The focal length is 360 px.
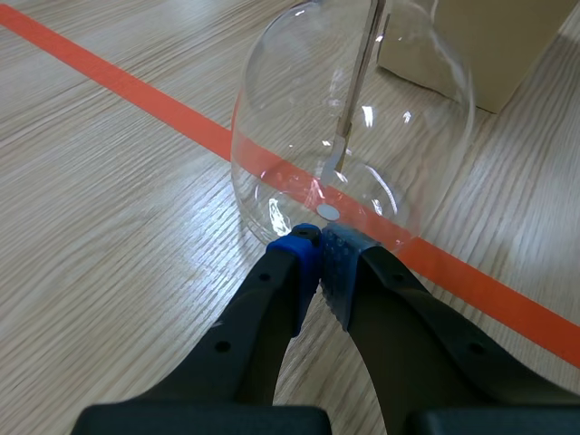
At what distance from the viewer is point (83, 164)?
0.190 m

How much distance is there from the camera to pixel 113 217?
173mm

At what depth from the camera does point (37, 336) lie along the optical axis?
13.9 centimetres

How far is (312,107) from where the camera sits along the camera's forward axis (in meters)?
0.222

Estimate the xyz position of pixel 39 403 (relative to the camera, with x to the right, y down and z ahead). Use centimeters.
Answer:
(-9.1, 6.4, 12.6)

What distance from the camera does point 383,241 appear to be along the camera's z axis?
0.174 metres

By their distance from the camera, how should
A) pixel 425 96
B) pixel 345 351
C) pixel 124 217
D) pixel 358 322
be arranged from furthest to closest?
pixel 425 96 → pixel 124 217 → pixel 345 351 → pixel 358 322

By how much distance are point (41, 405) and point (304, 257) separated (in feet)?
0.360

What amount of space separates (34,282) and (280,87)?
0.567ft

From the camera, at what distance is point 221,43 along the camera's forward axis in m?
0.268

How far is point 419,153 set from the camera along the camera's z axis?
0.704 ft

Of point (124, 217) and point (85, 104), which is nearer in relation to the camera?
point (124, 217)

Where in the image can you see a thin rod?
(358,82)

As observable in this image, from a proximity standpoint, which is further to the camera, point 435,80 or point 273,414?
point 435,80

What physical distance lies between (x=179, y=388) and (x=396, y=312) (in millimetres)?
50

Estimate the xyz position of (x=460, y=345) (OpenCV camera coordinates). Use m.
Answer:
(0.032, 0.023, 0.067)

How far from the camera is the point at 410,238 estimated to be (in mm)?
180

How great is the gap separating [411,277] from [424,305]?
13 millimetres

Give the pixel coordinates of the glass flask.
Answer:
(353, 136)
